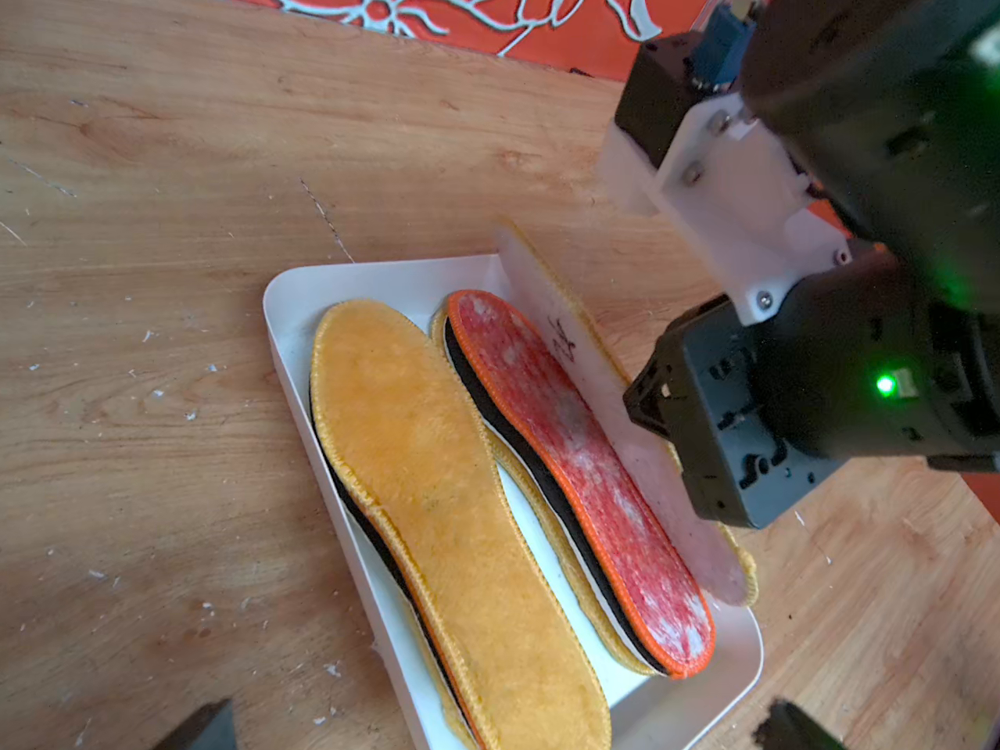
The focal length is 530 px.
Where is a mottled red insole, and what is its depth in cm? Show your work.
Position in the image: (578, 471)
Opposite edges: (461, 292), (698, 672)
Span in pixels = sqrt((698 - 461)^2 + (672 - 292)^2) = 448 px
True span: about 23.7 cm
Distance = focal length * true span / span in pixels = 530 * 23.7 / 448 = 28.0 cm
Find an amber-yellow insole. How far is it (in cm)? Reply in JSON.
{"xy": [446, 528], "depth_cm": 23.4}
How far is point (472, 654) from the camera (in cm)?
21.4
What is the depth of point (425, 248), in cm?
37.2
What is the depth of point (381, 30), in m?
0.511
